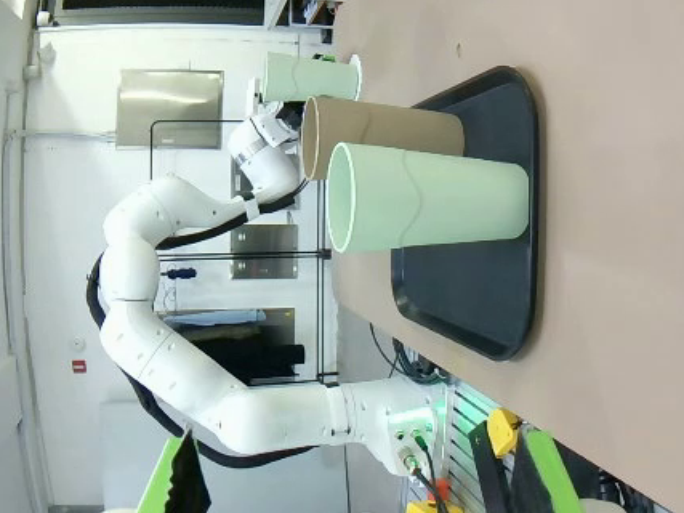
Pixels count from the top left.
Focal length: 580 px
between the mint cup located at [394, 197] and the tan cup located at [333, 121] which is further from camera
The tan cup.
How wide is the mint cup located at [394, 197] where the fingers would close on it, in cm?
7.2 centimeters.
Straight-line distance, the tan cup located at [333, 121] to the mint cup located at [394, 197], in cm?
15.4 centimeters.
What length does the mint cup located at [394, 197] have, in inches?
6.7 inches.
